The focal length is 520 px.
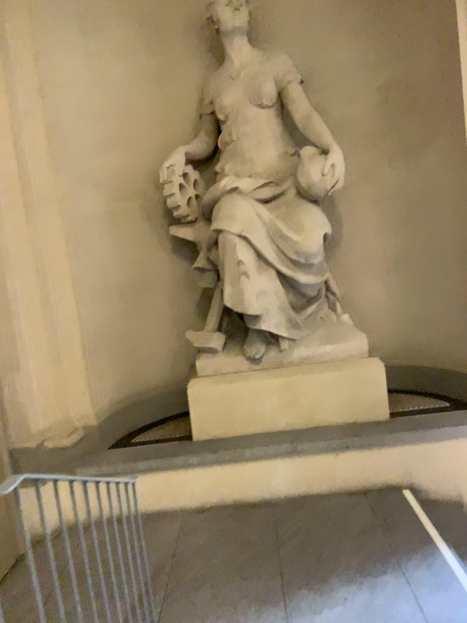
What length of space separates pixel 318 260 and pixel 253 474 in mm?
1717

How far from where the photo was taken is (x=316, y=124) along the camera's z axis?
4121 millimetres

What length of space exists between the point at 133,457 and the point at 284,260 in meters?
1.90

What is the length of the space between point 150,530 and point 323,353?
187cm

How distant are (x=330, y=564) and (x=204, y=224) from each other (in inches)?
109

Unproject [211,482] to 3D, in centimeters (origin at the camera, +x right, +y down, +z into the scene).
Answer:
(-17, 132, 399)

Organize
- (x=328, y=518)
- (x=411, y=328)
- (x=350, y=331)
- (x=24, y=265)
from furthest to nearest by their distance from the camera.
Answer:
(x=411, y=328) → (x=350, y=331) → (x=24, y=265) → (x=328, y=518)

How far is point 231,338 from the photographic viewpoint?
14.3 ft

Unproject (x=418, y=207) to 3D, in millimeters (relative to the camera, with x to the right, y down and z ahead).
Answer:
(1580, -882, 4465)

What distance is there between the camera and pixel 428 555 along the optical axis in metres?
3.15

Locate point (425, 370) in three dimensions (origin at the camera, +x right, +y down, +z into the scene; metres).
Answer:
(1.74, 0.55, 4.72)

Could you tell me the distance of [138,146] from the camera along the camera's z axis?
4.87 m

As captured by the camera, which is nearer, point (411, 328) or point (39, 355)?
point (39, 355)

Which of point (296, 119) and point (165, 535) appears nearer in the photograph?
point (165, 535)

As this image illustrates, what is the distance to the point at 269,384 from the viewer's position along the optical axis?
411 centimetres

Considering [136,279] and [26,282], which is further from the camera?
[136,279]

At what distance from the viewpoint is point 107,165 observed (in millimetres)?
4590

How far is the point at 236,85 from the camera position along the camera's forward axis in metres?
4.37

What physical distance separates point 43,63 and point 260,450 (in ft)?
11.1

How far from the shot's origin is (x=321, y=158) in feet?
12.8

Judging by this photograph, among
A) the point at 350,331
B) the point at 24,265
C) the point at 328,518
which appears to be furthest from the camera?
the point at 350,331

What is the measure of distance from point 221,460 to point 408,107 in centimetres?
322

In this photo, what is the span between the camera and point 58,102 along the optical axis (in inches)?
163
